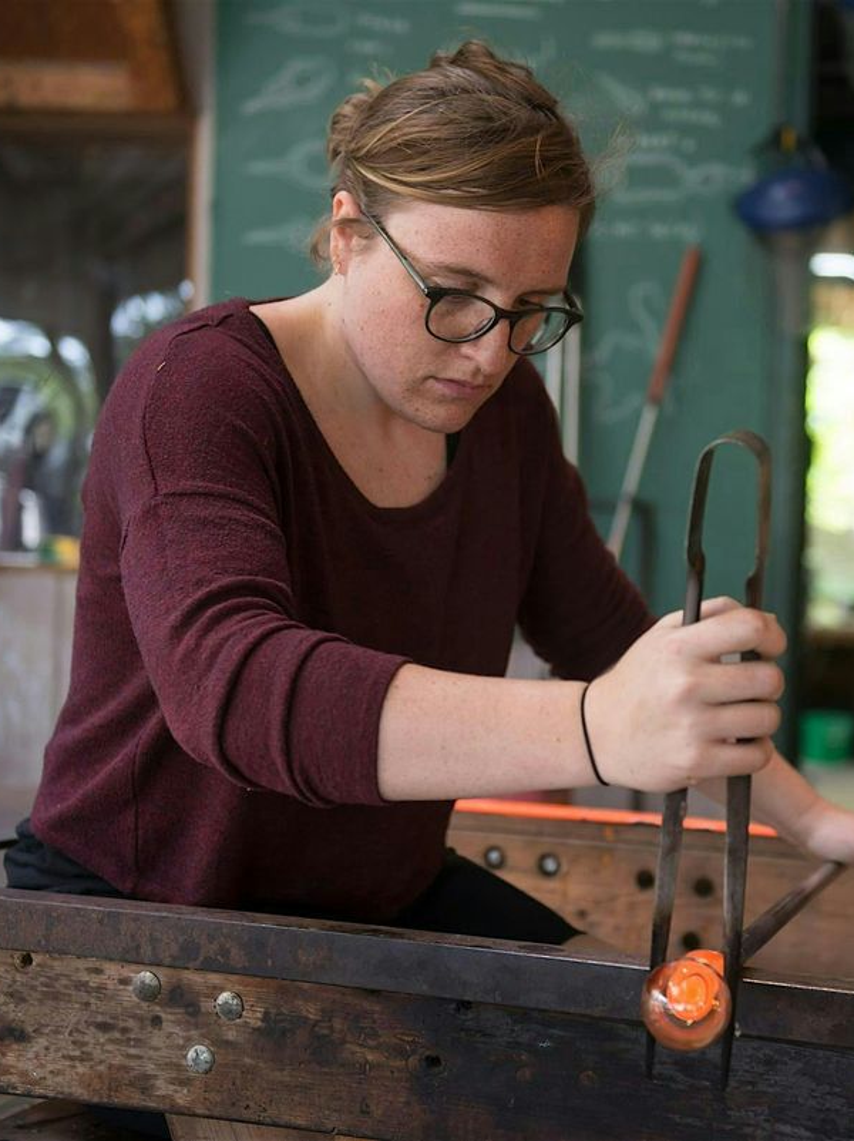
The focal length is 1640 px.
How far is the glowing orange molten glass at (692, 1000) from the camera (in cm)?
116.2
